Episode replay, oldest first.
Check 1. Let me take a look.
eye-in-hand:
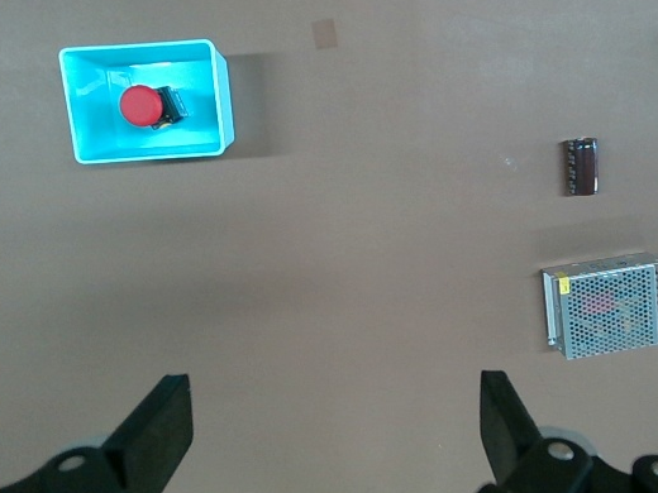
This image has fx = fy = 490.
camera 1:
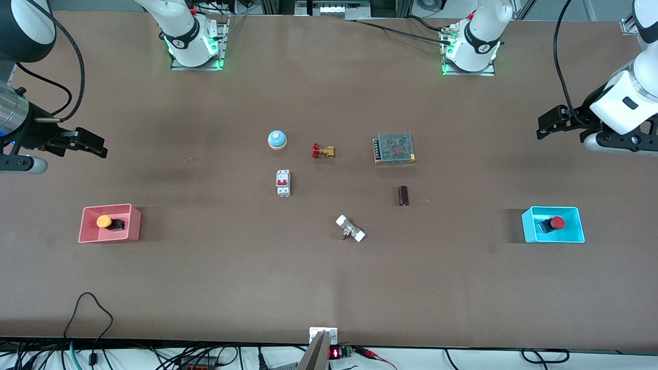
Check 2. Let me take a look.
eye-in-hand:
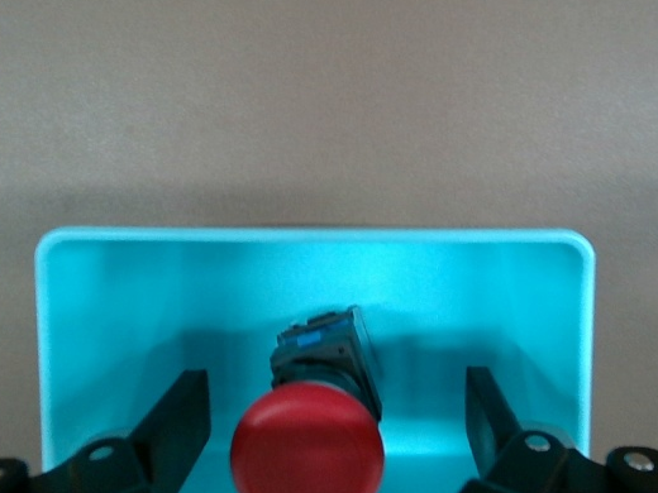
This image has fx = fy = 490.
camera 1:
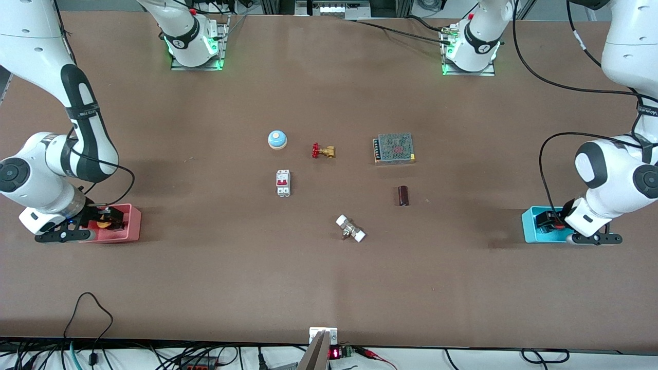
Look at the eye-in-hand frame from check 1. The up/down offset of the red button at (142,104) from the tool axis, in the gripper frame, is 4.9 in up.
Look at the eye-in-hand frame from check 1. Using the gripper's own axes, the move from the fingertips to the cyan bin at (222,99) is 5.3 in to the left, 5.2 in up and 13.0 in forward.
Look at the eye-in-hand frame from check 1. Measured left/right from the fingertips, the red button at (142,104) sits 8.0 in to the left.
